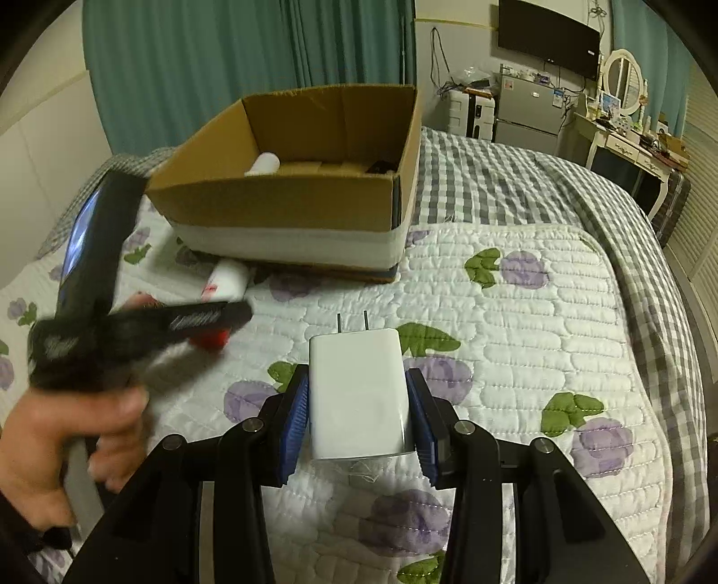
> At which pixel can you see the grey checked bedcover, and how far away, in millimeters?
<493, 179>, 292 millimetres
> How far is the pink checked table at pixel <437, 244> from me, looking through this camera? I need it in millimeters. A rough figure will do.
No pink checked table in view
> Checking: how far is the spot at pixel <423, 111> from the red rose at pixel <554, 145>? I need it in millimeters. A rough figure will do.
Red rose not found
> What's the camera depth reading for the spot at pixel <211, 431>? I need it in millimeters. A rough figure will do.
150
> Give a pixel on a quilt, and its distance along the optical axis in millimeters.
<515, 314>, 175 millimetres
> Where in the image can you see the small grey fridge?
<530, 110>
